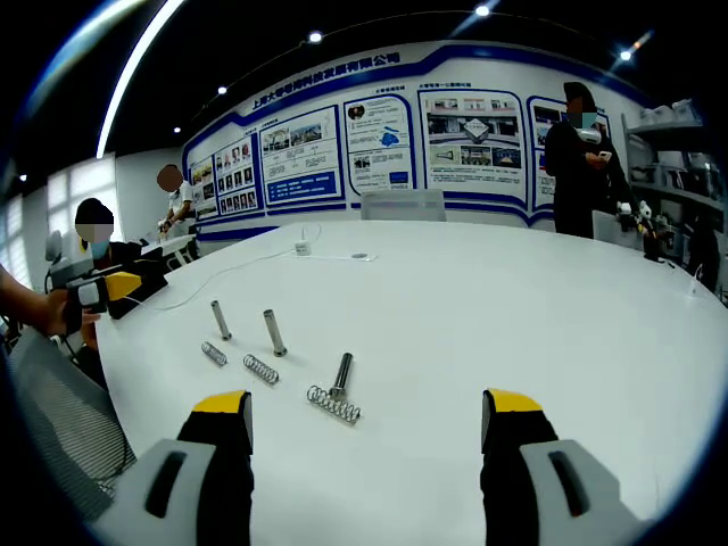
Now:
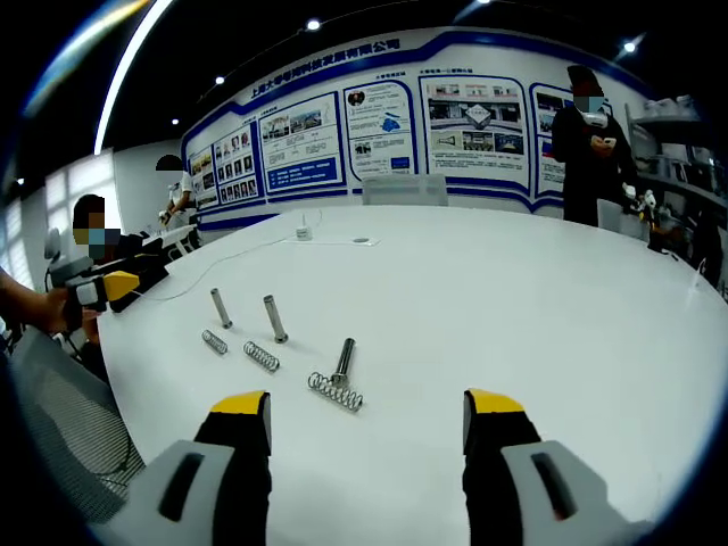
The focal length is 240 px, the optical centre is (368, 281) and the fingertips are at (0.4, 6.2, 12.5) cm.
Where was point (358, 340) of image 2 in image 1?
[356, 355]
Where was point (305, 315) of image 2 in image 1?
[305, 329]
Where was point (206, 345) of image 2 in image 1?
[205, 356]
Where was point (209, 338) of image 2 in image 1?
[209, 349]
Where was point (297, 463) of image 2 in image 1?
[294, 478]
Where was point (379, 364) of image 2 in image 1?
[377, 378]
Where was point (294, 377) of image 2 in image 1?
[293, 390]
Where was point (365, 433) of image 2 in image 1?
[362, 448]
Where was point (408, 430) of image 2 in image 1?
[406, 443]
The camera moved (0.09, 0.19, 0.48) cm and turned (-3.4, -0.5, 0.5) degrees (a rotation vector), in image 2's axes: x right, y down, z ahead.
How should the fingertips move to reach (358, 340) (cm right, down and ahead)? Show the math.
Same point in image 1: (356, 355)
Lens distortion: small
With the camera's turn undone = (356, 355) rotated by (3.4, 0.5, -0.5) degrees = (359, 340)
Shift in x = 359 - 358 = 1 px, too small to triangulate
Depth by eye ~ 25.8 cm
Right of the camera ~ -1.1 cm
Down from the camera ~ 6.5 cm
Offset = (right, down, depth) - fingertips = (-1.1, 6.5, 25.8) - (0.4, 6.2, 12.5) = (-1.5, 0.3, 13.3) cm
Between the fingers? no
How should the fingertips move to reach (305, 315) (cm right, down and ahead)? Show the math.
Same point in image 1: (305, 329)
Lens distortion: small
With the camera's turn undone = (305, 329) rotated by (3.4, 0.5, -0.5) degrees = (308, 315)
Shift in x = 308 - 305 = 3 px, too small to triangulate
Depth by eye ~ 31.0 cm
Right of the camera ~ -8.4 cm
Down from the camera ~ 4.5 cm
Offset = (right, down, depth) - fingertips = (-8.4, 4.5, 31.0) - (0.4, 6.2, 12.5) = (-8.8, -1.7, 18.5) cm
Between the fingers? no
